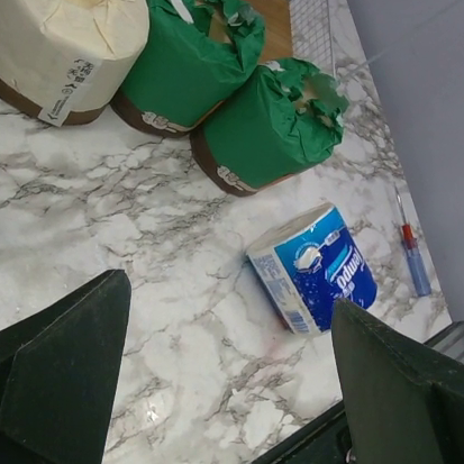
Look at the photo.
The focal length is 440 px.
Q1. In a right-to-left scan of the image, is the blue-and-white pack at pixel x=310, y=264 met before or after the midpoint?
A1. before

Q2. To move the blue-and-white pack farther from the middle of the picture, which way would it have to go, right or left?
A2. right

